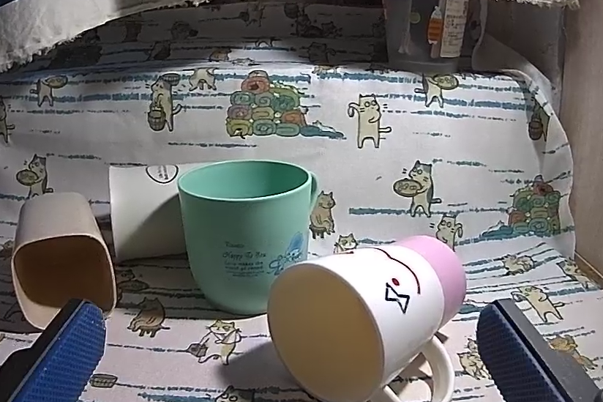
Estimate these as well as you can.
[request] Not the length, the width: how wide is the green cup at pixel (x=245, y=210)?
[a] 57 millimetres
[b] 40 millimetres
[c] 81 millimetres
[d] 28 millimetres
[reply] c
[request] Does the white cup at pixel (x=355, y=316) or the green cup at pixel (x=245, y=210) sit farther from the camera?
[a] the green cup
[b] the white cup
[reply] a
